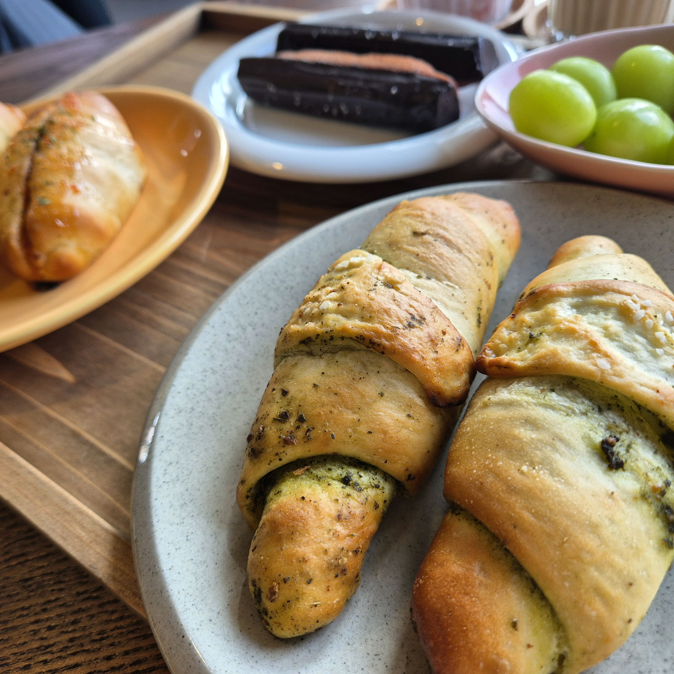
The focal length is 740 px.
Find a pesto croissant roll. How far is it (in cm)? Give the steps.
Position in the image: (364, 400)
Edges: (263, 622), (462, 194)
Size in pixels = √((462 − 263)² + (622 − 194)²) = 472 px
Physical size ≈ 12.2 cm
Distance = focal length × physical size / size in pixels = 740 × 12.2 / 472 = 19.1 cm
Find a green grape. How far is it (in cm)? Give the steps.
Position in the image: (553, 108)
Edges: (511, 91), (593, 125)
Size in pixels = √((593 − 511)² + (125 − 91)²) = 89 px
Physical size ≈ 3.0 cm
Distance = focal length × physical size / size in pixels = 740 × 3.0 / 89 = 24.9 cm
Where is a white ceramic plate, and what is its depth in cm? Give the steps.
Position in the image: (332, 137)
Edges: (222, 121), (515, 56)
Size in pixels = √((515 − 222)² + (121 − 56)²) = 300 px
Physical size ≈ 13.4 cm
Distance = focal length × physical size / size in pixels = 740 × 13.4 / 300 = 33.1 cm
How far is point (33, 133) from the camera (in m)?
0.282
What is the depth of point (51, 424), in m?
0.231
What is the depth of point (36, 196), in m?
0.262
